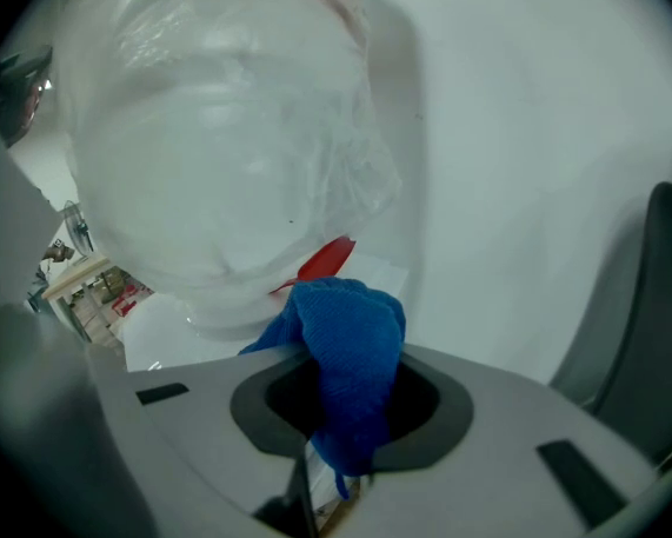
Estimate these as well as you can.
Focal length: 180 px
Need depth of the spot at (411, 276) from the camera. 22.7 cm
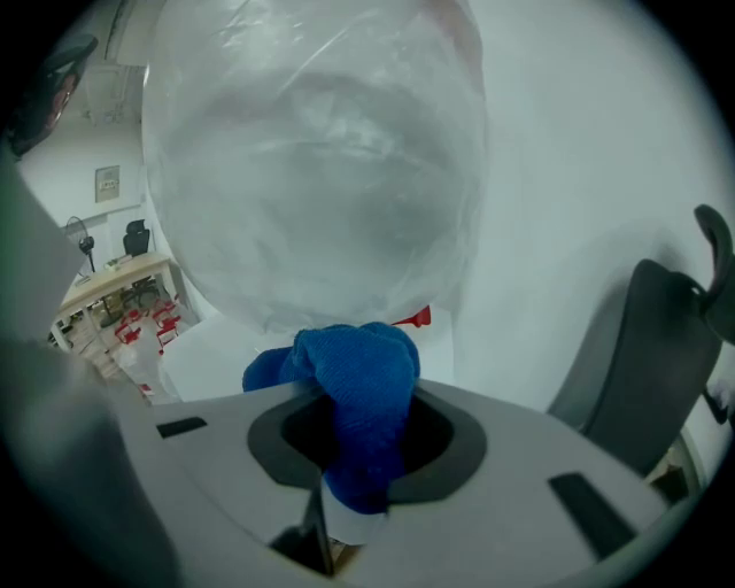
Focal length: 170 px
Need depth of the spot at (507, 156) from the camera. 16.2 cm
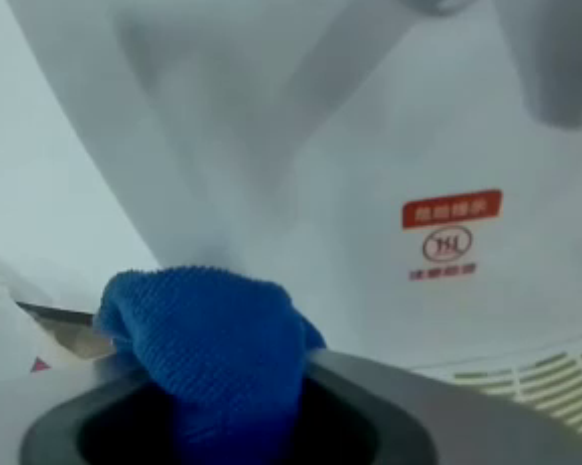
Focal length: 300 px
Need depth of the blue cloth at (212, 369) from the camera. 7.2 cm
